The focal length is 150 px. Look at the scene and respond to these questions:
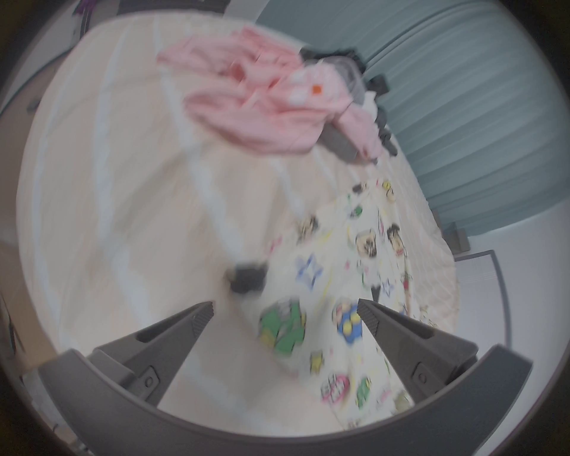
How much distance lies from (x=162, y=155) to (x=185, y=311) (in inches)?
4.61

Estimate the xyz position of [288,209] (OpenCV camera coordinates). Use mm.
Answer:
(4, -18, 149)

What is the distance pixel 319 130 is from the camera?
0.173 m

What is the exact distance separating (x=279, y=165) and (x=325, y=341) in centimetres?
18.6

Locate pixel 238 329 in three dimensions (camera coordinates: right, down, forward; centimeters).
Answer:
(-3.3, 7.4, 9.8)

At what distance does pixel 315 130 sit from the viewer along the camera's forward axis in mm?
171

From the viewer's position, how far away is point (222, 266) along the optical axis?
10.5cm

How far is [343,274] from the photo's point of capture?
138 millimetres

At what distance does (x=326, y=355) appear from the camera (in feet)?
0.401

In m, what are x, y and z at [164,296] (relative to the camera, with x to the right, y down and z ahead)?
(-0.076, 0.044, 0.079)

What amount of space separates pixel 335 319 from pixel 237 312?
0.096 meters

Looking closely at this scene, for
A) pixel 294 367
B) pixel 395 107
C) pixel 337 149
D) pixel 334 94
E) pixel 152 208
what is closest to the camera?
pixel 152 208

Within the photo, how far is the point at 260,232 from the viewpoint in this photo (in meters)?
0.127

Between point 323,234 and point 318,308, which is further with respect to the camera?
point 323,234

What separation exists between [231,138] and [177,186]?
0.074 m

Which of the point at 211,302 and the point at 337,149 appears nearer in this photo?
the point at 211,302

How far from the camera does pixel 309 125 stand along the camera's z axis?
164 millimetres

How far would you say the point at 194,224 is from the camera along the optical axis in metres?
0.102

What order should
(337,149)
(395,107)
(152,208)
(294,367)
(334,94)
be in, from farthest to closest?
(395,107)
(337,149)
(334,94)
(294,367)
(152,208)

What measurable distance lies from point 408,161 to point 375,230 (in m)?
1.343

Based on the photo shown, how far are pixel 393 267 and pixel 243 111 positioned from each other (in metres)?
0.306

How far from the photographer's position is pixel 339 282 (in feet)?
0.441

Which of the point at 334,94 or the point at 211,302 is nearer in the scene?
the point at 211,302
